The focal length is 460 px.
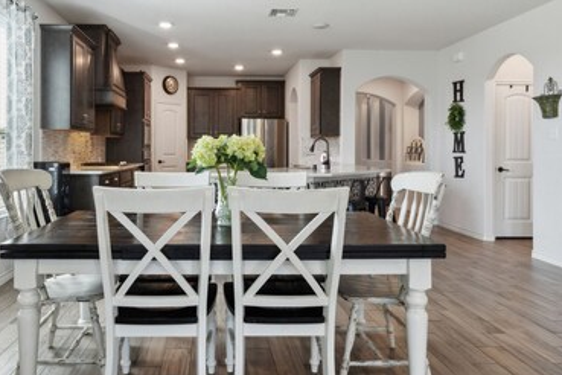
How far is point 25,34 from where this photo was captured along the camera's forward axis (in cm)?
382

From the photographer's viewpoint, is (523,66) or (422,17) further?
(523,66)

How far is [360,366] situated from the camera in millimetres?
2506

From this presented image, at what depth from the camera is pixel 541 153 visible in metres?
5.27

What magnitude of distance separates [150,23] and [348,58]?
3.06 metres

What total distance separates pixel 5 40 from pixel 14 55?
0.61ft

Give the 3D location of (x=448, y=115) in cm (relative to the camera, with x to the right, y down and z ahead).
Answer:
(233, -105, 684)

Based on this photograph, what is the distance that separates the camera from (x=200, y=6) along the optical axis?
185 inches

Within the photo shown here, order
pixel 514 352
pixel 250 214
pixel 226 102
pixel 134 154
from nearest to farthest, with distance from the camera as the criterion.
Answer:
pixel 250 214 → pixel 514 352 → pixel 134 154 → pixel 226 102

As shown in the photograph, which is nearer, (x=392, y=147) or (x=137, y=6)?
(x=137, y=6)

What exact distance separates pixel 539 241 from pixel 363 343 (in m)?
3.30

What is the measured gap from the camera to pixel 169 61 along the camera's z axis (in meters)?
7.68

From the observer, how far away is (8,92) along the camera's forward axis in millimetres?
3761

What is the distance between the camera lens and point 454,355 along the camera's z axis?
2.84m

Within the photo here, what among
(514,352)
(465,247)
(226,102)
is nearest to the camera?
(514,352)

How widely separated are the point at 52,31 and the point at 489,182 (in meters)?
5.51

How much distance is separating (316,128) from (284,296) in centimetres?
561

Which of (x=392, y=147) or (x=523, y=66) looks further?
(x=392, y=147)

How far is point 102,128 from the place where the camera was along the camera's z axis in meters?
6.08

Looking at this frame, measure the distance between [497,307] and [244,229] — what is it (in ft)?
7.84

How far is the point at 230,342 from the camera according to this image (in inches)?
95.9

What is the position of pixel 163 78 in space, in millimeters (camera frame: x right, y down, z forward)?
(-2175, -2012, 8222)

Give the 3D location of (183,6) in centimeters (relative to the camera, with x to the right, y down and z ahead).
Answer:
(-104, -191, 468)
